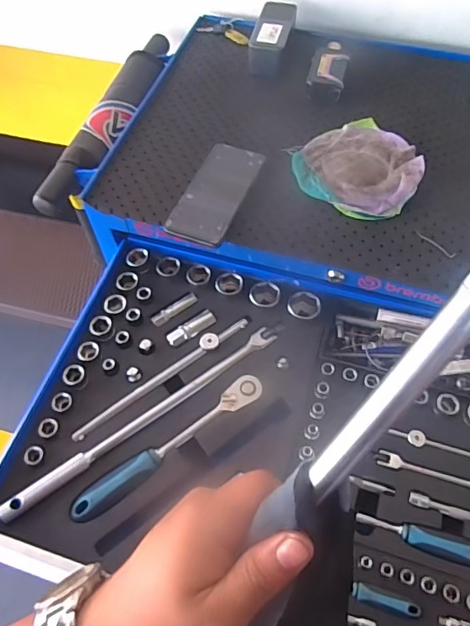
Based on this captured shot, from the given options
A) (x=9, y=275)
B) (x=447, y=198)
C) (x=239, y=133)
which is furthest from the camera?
(x=9, y=275)

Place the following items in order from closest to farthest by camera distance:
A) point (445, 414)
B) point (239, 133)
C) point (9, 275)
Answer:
1. point (445, 414)
2. point (239, 133)
3. point (9, 275)

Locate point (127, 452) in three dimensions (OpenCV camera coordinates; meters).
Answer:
(-0.118, 0.154, 0.519)

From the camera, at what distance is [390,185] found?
573 mm

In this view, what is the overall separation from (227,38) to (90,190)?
15.03 inches

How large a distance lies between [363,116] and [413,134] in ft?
0.24

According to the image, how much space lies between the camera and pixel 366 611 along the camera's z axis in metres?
0.43

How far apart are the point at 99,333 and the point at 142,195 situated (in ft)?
0.61

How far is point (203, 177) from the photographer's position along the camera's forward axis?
608 mm

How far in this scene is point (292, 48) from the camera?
710 mm

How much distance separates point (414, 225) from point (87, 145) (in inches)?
18.69

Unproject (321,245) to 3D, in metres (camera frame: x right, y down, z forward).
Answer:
(0.101, -0.080, 0.555)

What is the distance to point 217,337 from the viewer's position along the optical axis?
0.58 metres

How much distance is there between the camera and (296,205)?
584mm

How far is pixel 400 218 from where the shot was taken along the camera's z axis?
57.6cm

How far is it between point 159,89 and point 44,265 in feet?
2.66

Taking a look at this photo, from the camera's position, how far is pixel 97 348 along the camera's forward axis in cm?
57.1

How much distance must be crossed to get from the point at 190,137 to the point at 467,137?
0.38m

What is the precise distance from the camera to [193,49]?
0.76 m

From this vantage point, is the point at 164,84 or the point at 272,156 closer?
the point at 272,156

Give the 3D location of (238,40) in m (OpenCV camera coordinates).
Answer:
(0.006, -0.445, 0.770)

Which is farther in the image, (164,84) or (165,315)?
(164,84)

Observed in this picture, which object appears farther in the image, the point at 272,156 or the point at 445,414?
the point at 272,156
